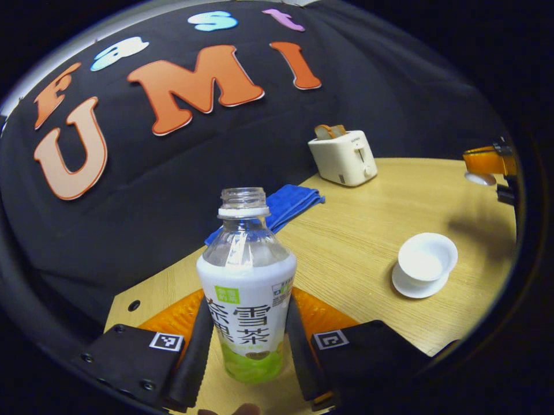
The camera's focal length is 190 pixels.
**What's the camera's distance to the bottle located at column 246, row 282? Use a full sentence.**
From the lens, the bottle located at column 246, row 282 is about 8.5 cm away.

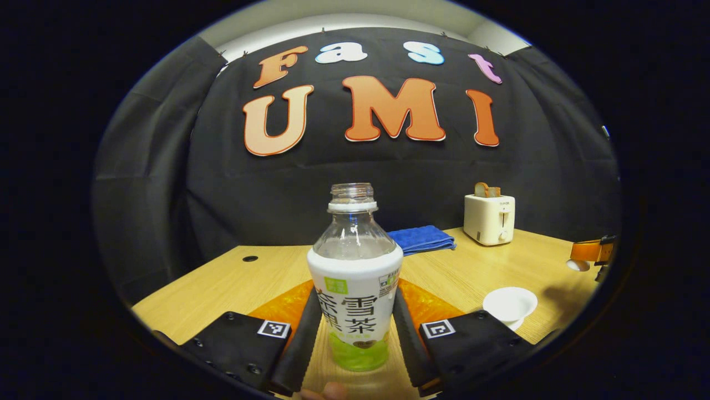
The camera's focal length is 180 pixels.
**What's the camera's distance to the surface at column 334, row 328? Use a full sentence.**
From the lens, the surface at column 334, row 328 is about 10.9 cm away.

